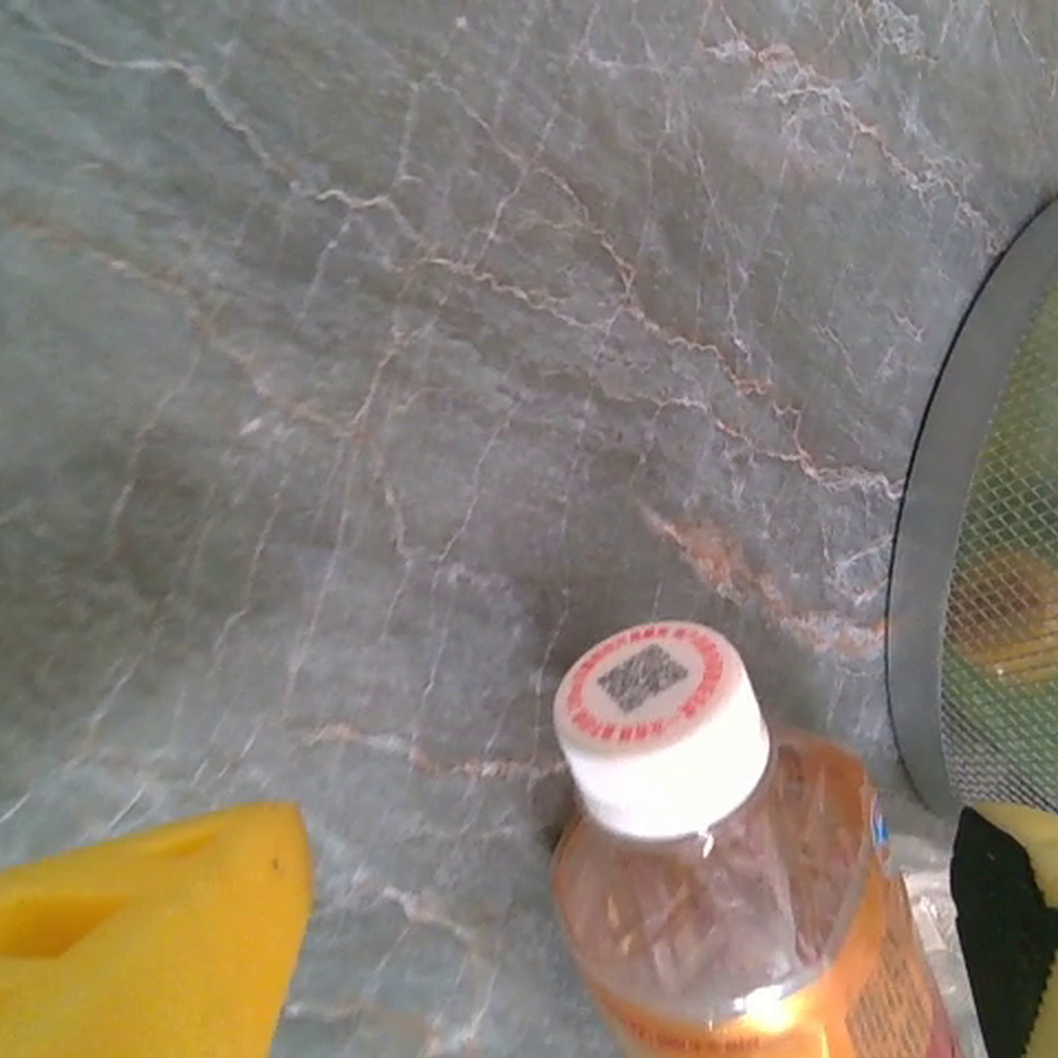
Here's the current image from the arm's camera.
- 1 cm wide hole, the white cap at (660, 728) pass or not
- No.
